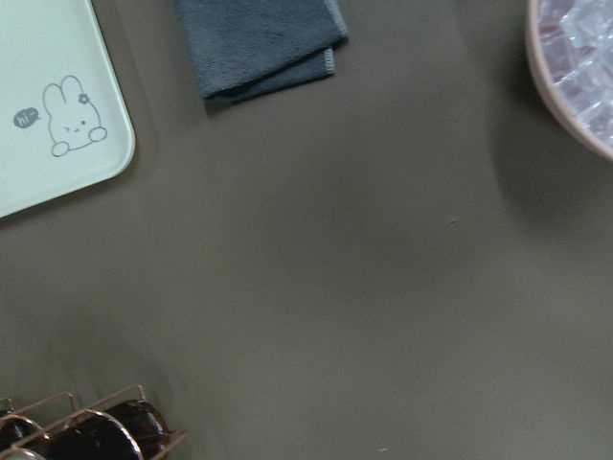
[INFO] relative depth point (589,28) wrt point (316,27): -0.09m
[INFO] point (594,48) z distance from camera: 0.25m
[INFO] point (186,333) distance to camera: 0.40m
